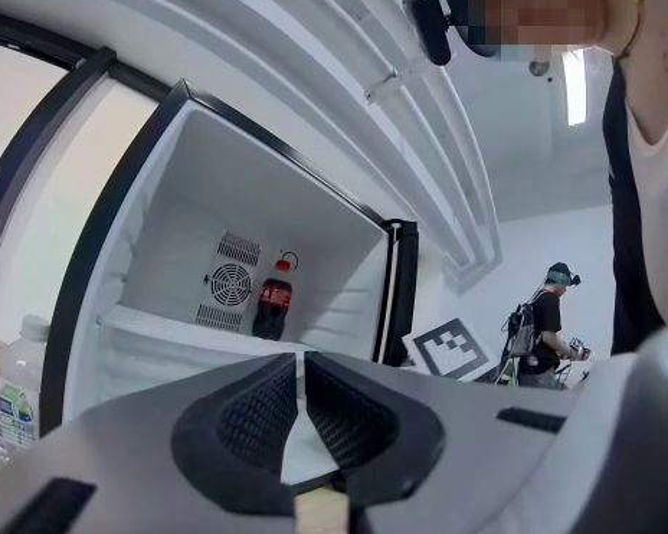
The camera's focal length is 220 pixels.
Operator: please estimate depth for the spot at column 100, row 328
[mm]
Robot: Depth: 131 mm.
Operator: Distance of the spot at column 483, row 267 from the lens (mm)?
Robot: 2481 mm, roughly.
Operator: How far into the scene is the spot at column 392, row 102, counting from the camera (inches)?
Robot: The camera is 32.9 in from the spot at column 392, row 102.
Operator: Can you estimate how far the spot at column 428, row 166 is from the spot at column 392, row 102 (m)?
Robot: ~0.497 m
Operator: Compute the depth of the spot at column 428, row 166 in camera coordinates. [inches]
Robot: Approximately 47.7 in.
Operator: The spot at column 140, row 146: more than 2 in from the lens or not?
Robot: Yep
